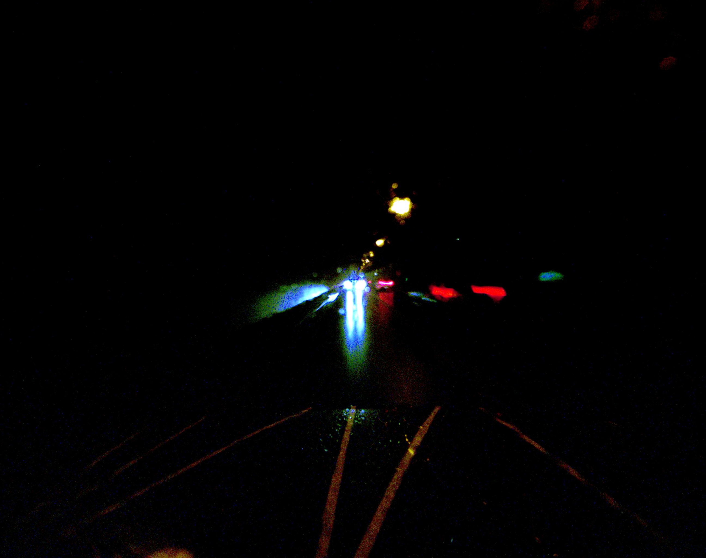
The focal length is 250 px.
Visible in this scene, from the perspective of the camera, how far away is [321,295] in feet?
75.0

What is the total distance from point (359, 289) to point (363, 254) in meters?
5.86

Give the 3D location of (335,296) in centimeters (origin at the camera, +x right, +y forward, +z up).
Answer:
(-183, 2482, -145)

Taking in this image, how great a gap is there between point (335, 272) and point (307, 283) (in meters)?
24.3

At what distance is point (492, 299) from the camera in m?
6.21

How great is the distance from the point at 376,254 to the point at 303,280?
70.0ft

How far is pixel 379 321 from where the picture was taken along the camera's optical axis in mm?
9645

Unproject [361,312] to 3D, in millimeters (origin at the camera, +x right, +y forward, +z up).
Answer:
(346, 12080, -1483)

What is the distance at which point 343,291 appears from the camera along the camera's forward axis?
1309 inches

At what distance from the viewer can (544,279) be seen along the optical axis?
360 inches

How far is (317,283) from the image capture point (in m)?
22.0

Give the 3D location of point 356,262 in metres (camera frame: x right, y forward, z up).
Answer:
(0.39, 52.02, 4.07)

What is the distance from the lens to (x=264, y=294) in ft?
30.5

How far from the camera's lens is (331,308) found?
14472mm

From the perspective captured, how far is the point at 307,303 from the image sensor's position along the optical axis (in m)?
15.8
